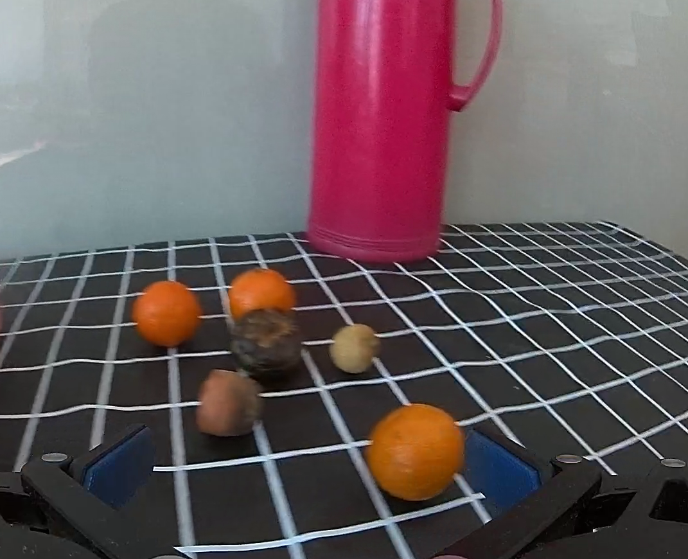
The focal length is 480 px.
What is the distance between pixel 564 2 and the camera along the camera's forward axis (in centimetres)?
51.8

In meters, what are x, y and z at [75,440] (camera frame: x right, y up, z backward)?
(-0.125, -0.074, -0.190)

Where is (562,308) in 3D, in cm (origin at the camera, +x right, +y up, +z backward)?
(17.9, -2.1, -36.4)

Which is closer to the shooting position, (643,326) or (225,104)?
(643,326)

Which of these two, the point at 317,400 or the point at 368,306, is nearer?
the point at 317,400

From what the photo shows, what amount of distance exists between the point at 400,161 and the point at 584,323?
203mm

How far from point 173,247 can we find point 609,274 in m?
0.438

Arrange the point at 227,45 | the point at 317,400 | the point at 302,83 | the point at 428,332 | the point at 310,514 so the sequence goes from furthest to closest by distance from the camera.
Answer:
the point at 302,83 > the point at 227,45 > the point at 428,332 > the point at 317,400 > the point at 310,514

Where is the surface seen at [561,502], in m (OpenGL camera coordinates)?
(0.041, -0.040, -0.075)

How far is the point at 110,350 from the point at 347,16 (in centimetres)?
32.0

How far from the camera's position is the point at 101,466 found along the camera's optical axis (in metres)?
0.091

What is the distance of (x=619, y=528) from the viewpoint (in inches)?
2.46

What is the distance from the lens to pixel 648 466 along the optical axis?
19.6 cm

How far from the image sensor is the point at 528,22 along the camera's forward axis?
20.27 inches

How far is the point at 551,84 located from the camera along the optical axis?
0.557 m

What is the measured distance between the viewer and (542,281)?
0.414 metres

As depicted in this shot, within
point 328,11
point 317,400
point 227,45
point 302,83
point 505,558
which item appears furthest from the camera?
point 302,83

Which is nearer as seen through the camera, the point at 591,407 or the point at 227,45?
the point at 591,407

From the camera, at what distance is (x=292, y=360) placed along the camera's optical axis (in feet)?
0.820

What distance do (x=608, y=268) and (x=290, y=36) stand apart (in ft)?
1.344

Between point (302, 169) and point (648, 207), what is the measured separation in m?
0.596

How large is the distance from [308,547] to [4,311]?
0.292 meters

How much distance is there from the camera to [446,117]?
0.414m
